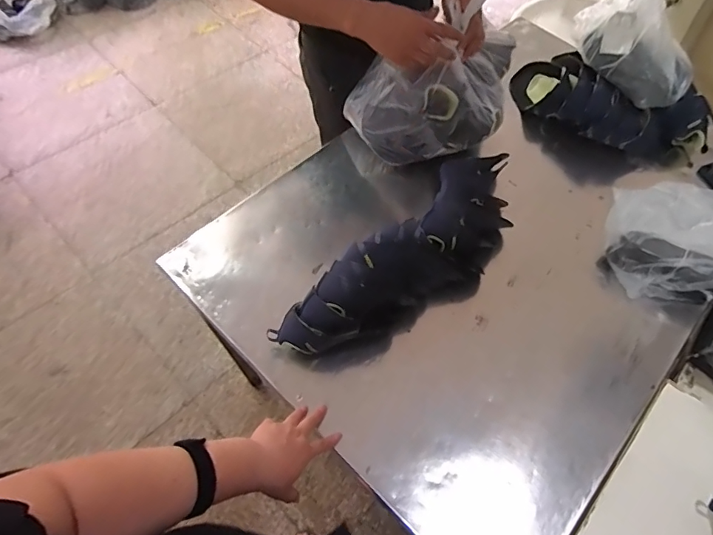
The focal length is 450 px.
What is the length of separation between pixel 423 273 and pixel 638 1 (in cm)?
75.1

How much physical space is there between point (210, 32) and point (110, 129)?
2.309 ft

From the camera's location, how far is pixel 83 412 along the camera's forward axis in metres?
1.47

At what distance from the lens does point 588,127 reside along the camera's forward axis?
99.4 centimetres

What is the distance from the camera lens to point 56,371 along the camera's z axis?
1.55 metres

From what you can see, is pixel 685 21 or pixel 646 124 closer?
pixel 646 124

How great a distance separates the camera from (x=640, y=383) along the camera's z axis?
72.2 centimetres

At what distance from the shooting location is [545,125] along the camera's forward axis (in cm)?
106.8

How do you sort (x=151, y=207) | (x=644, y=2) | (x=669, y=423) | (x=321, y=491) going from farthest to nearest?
(x=151, y=207) → (x=321, y=491) → (x=644, y=2) → (x=669, y=423)

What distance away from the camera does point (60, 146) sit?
6.381 ft

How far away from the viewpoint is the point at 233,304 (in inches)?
32.63

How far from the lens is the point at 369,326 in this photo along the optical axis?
749 mm

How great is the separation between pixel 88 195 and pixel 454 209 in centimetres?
155.9

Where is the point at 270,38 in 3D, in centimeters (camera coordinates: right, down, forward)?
(-41.6, -112.7, 229.7)

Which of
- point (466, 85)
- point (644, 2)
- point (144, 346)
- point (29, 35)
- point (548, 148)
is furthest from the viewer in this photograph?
point (29, 35)

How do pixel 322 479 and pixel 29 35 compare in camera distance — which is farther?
pixel 29 35

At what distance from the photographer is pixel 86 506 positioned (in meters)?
0.41

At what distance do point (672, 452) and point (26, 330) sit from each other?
1806 mm

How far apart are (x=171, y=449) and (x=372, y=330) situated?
0.36 metres

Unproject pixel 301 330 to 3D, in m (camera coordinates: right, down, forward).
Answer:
(-0.082, 0.096, 0.706)

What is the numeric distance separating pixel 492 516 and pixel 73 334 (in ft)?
4.84

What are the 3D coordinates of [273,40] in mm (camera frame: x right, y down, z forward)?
(-398, -1121, 2297)

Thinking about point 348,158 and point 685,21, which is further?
point 685,21
